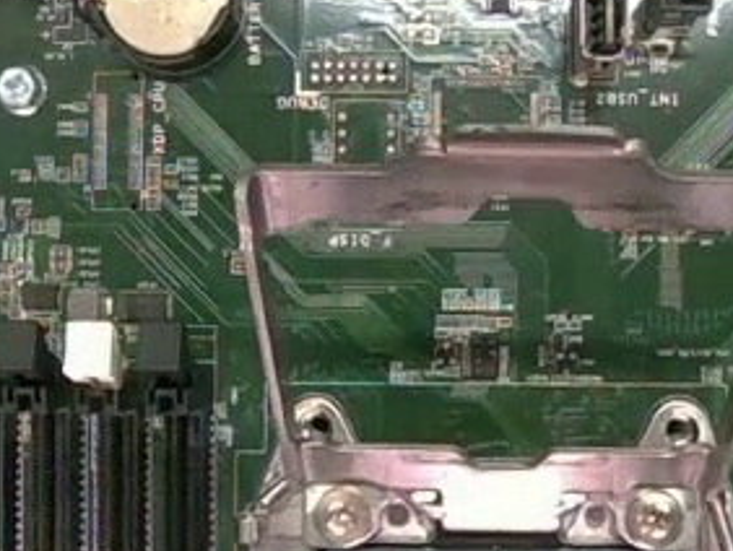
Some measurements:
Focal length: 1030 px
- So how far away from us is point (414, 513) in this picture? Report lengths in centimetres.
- 15 centimeters
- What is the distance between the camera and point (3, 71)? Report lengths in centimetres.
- 17 centimeters
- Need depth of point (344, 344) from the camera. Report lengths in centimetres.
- 16 centimeters
